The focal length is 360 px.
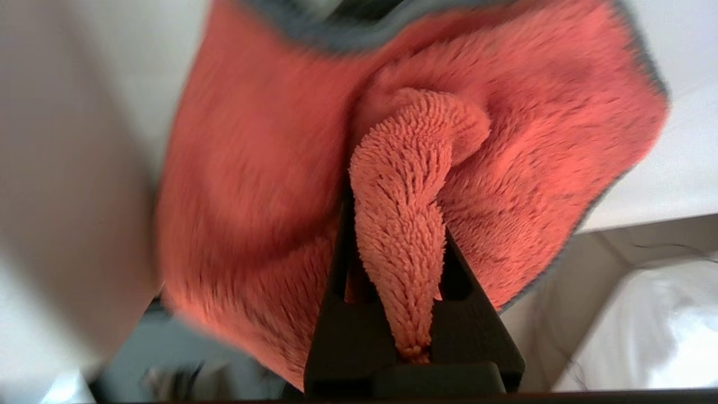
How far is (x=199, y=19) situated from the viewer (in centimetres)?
11.0

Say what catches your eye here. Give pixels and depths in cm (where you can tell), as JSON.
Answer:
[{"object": "white counter", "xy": [673, 168], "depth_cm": 14.0}, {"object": "orange-red fluffy towel", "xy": [252, 168]}]

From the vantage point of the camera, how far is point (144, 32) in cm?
11.0

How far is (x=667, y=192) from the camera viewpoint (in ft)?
0.479
